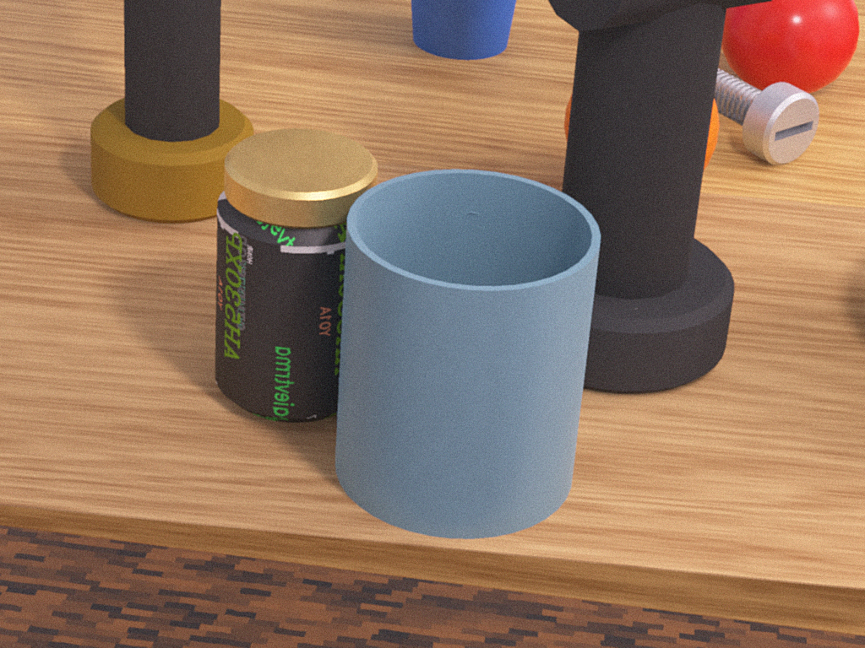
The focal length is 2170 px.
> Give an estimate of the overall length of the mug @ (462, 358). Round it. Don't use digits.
Fourteen centimetres
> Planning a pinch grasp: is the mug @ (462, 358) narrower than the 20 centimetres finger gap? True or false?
True
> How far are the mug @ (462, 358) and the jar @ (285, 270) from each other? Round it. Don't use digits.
Nine centimetres
